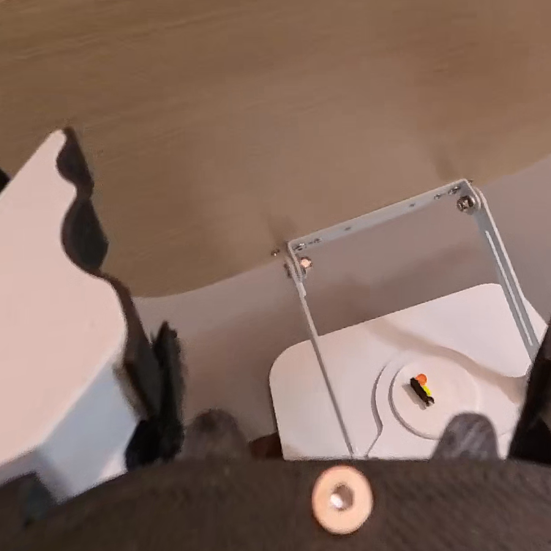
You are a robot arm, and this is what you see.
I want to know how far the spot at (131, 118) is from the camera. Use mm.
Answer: ~179 mm
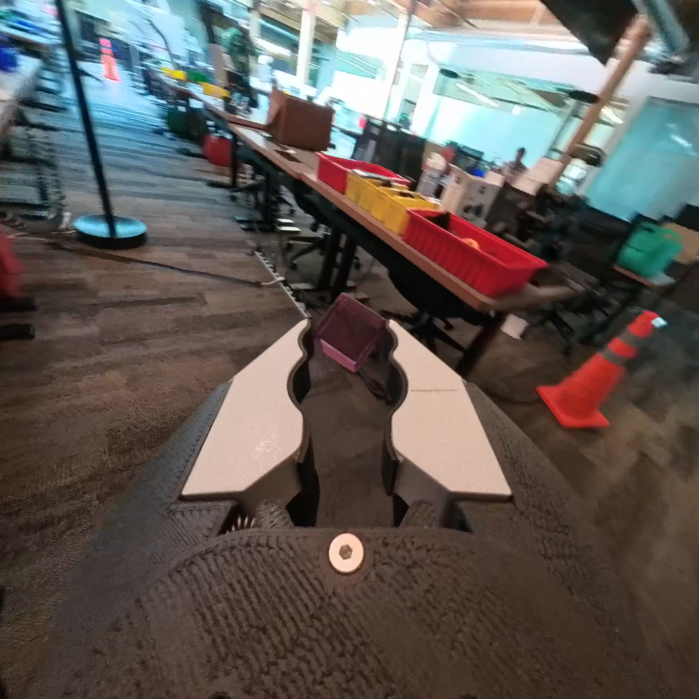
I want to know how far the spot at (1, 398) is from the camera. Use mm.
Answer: ~1035 mm
